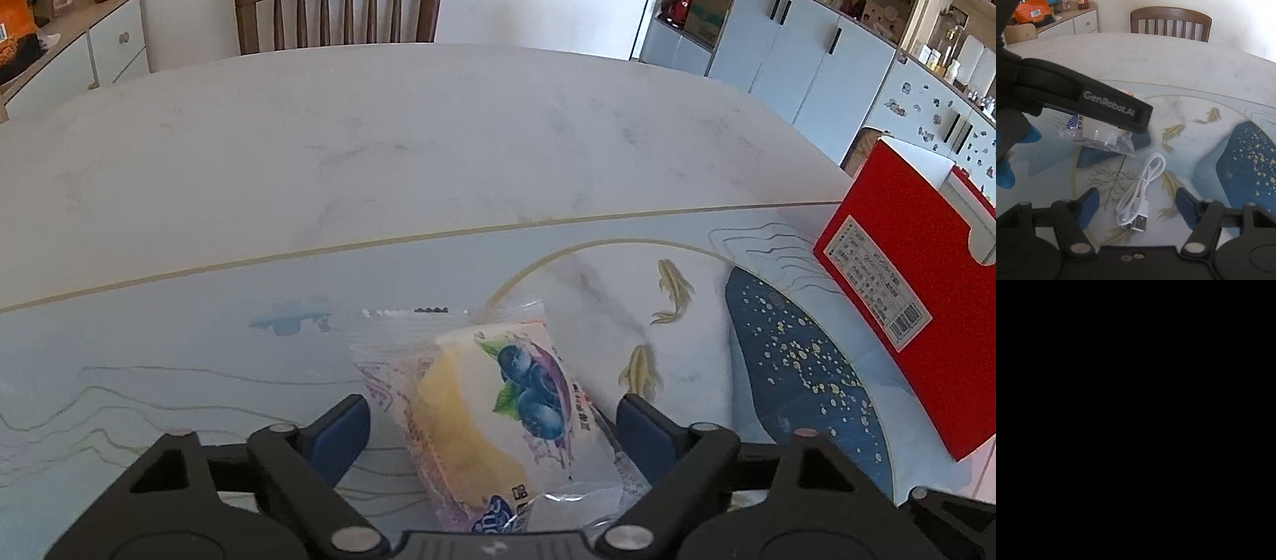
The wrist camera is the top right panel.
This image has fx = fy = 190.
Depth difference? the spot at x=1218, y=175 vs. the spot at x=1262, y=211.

Just about 108 millimetres.

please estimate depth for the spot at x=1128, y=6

Maybe 973 millimetres.

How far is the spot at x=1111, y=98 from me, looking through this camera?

102 millimetres or so.

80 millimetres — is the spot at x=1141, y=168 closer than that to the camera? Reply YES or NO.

NO.

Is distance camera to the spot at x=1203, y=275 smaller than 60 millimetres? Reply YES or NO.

YES.

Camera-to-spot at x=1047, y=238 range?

127 millimetres.

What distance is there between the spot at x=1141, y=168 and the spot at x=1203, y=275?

147 millimetres

